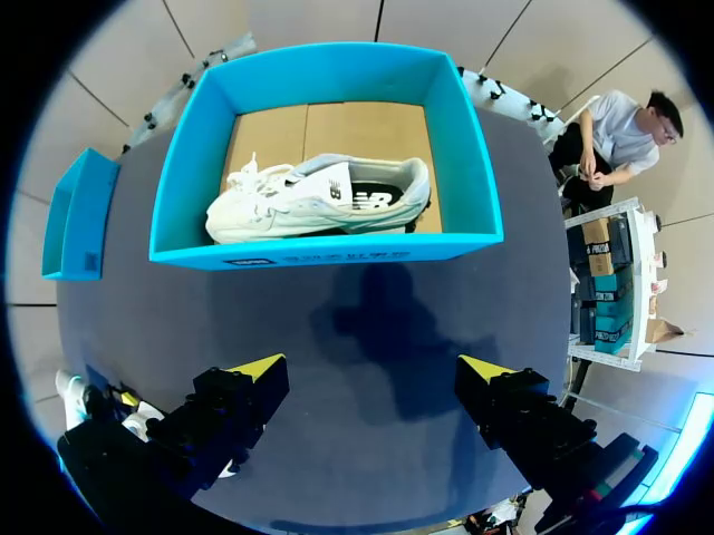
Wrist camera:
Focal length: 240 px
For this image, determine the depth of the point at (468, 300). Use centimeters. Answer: 34.3 cm
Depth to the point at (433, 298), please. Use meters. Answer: 0.337 m
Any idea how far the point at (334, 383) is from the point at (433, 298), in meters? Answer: 0.194 m
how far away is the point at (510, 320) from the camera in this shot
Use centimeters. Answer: 35.0 cm
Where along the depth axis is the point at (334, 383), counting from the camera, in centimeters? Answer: 31.5 cm
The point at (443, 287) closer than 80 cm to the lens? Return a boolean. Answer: True
